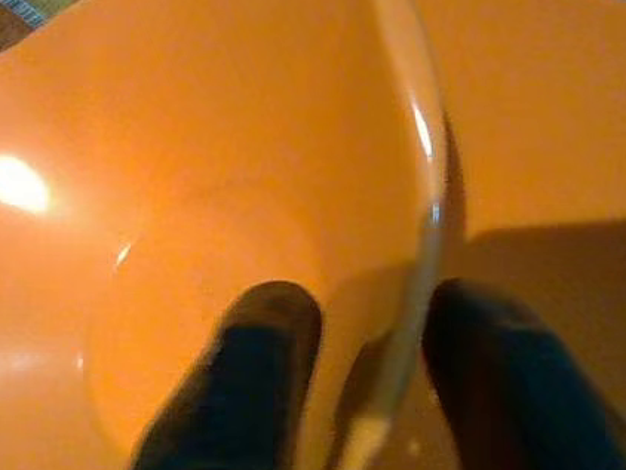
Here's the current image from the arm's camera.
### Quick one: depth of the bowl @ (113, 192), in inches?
8.2

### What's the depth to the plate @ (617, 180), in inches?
4.6

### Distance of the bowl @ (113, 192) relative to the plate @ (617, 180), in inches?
6.2

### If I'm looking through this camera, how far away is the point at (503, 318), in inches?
3.2

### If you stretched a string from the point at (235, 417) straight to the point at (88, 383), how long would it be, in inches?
5.8

